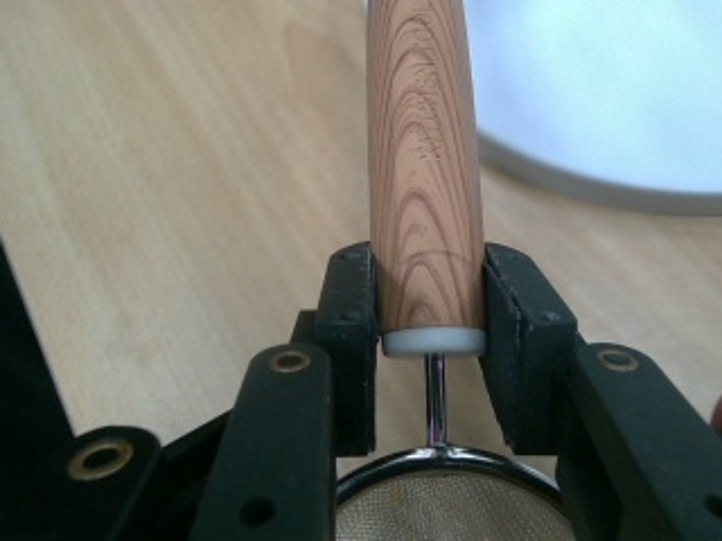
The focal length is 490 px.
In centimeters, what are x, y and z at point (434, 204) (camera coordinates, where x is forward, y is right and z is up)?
(9.6, 1.5, 1.3)

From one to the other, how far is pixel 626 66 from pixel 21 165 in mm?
210

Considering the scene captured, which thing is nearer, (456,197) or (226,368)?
(456,197)

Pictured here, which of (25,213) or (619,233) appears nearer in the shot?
(619,233)

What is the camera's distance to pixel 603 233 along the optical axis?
132 mm

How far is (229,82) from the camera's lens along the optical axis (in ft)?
0.59

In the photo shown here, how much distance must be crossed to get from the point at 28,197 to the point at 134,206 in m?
0.04

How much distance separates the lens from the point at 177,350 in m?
0.15

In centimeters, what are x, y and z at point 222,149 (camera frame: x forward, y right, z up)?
(17.1, -4.7, 4.1)

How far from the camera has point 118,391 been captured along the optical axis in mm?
152

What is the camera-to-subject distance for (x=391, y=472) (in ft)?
0.28

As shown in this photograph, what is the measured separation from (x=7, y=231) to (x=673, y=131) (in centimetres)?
21.7

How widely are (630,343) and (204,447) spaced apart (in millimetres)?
105

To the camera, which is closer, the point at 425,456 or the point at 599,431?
the point at 599,431

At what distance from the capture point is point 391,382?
0.436 feet

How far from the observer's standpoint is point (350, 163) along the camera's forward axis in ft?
0.52

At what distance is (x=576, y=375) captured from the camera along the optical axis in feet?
0.23

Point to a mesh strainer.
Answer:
[425,170]
